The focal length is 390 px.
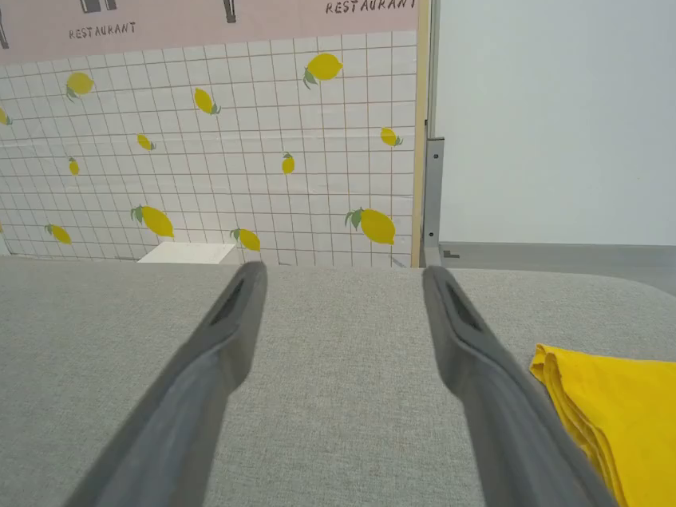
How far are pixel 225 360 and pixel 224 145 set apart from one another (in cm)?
90.3

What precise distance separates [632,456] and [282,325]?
0.256 meters

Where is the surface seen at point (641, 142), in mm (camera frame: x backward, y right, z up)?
(-889, 691, 253)

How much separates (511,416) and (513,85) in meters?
0.977

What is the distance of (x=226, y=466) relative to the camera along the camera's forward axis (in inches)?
9.45

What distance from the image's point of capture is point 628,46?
80.5 cm

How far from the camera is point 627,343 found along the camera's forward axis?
1.080ft

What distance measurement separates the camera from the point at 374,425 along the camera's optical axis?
10.27 inches

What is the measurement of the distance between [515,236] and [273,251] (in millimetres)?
636

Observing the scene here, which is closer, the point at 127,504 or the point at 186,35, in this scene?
the point at 127,504

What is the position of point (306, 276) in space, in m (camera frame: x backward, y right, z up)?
(-0.448, -0.034, -0.026)

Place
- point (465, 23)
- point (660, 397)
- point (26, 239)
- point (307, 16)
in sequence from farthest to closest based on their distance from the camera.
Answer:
point (26, 239) > point (465, 23) > point (307, 16) > point (660, 397)

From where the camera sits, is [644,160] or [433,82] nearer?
[433,82]

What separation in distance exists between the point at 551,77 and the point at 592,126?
0.150 m

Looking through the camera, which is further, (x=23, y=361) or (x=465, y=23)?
(x=465, y=23)

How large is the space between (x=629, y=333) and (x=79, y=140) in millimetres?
1156

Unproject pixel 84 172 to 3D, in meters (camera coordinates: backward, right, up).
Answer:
(-1.013, -0.664, 0.214)

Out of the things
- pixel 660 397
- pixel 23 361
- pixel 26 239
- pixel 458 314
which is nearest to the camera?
pixel 458 314

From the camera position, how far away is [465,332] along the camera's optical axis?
0.084m

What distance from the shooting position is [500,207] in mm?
1020

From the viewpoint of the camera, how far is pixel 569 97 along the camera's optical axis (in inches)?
34.28

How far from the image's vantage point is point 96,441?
0.257m

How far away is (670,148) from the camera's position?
0.884 m
